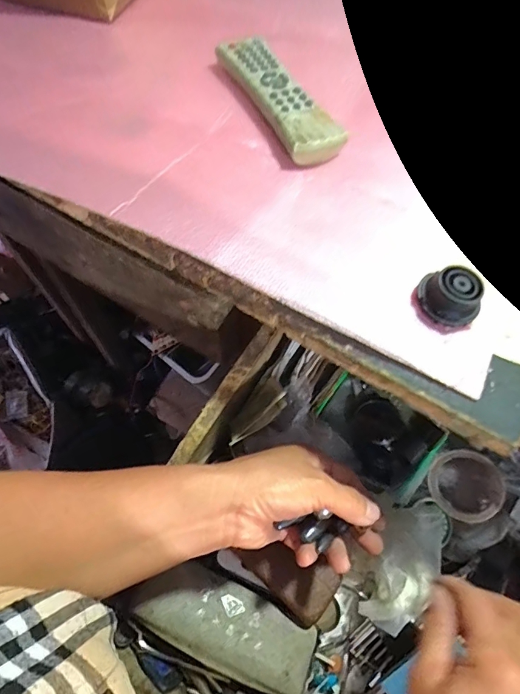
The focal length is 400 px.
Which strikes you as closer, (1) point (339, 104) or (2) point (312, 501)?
(2) point (312, 501)

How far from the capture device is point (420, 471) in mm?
355

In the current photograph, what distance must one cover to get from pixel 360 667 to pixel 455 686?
6.23 inches

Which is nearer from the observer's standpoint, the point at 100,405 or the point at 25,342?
the point at 100,405

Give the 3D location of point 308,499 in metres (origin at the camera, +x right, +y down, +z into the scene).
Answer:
(0.033, 0.103, 0.267)

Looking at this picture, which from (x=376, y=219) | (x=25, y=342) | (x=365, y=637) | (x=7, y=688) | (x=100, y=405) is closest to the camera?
(x=7, y=688)

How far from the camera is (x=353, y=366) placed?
0.255 meters

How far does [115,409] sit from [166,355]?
0.294 meters

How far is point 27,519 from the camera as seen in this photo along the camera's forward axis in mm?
243

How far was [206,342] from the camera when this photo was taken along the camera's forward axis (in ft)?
1.431

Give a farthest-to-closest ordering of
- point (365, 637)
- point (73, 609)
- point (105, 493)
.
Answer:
point (365, 637)
point (105, 493)
point (73, 609)

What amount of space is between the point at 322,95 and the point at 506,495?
0.393 meters

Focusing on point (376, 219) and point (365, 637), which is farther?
point (365, 637)

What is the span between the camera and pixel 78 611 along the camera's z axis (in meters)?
0.218

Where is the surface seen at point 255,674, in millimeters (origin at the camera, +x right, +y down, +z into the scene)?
(-3, 251, 304)

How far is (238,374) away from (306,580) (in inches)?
7.00

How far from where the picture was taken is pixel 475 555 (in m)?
0.349

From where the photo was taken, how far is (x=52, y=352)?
3.863 ft

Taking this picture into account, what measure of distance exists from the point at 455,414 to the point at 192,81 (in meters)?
0.373

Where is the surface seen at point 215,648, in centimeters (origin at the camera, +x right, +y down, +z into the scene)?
(-3.4, 23.3, 30.8)

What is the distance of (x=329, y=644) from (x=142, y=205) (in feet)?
1.322

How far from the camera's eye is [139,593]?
0.319 meters

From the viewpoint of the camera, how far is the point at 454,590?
10.42 inches
